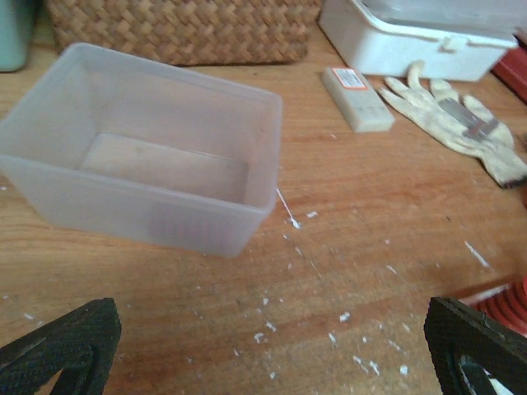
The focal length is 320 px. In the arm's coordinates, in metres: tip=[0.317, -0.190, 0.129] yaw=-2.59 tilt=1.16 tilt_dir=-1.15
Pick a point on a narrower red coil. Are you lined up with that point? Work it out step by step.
Narrower red coil: pixel (506, 308)
Going straight down, the gripper lands at: (219, 385)
Gap right in the picture ≈ 0.166 m
Gap up in the picture ≈ 0.040 m
Picture right, in the arm's axes = (cos(yaw), sin(yaw)) = (cos(-2.59), sin(-2.59)) = (-0.852, -0.524)
Picture up, in the arm's axes = (-sin(yaw), cos(yaw)) = (0.524, -0.852)
Move = gap right * picture right + gap up * picture up = 0.166 * (-0.852, -0.524) + 0.040 * (0.524, -0.852) = (-0.120, -0.121) m
Goal = tip + move = (0.317, -0.190) + (-0.120, -0.121) = (0.197, -0.311) m
Distance to move = sqrt((-0.120)^2 + (-0.121)^2) = 0.170 m
Lined up (within 0.02 m)? 0.170 >= 0.02, so no
